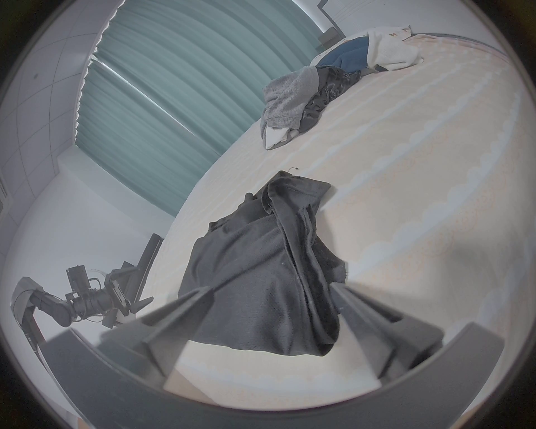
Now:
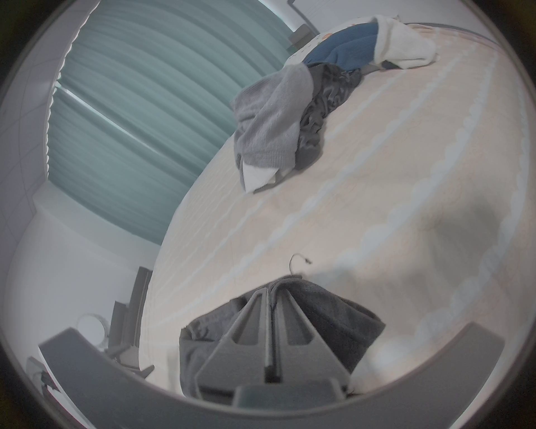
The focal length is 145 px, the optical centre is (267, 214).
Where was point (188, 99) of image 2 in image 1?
[221, 84]
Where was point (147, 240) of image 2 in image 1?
[165, 211]
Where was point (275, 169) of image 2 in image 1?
[286, 128]
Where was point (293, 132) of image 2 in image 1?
[299, 108]
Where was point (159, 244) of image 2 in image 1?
[175, 216]
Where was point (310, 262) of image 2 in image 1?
[297, 169]
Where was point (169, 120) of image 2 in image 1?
[201, 101]
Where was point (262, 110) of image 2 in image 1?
[283, 94]
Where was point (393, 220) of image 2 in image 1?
[343, 142]
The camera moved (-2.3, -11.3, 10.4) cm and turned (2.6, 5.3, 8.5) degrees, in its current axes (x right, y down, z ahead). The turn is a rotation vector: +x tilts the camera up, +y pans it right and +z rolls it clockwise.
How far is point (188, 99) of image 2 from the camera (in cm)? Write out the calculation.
Match in image 1: (221, 84)
Lens distortion: too large to triangulate
Depth by eye ≈ 97.4 cm
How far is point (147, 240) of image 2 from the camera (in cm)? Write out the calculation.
Match in image 1: (165, 211)
Lens distortion: too large to triangulate
Depth by eye ≈ 206.4 cm
